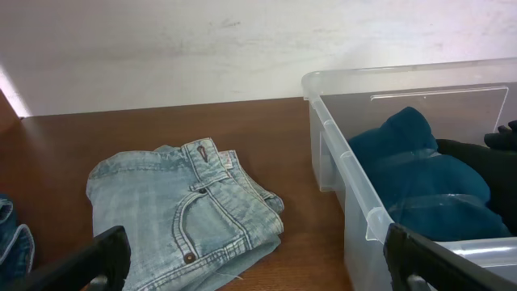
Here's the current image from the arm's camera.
Relative to my fingers, the black garment near [493, 162] is on my right.
The separation between the fingertips and the container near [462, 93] measures 39.9 centimetres.
Horizontally, the teal garment near [415, 175] is offset from the gripper to the right.
The range from the camera to the teal garment near [415, 175] is 26.5 centimetres.
In this image, the depth of the black garment near [493, 162] is roughly 28.9 centimetres.
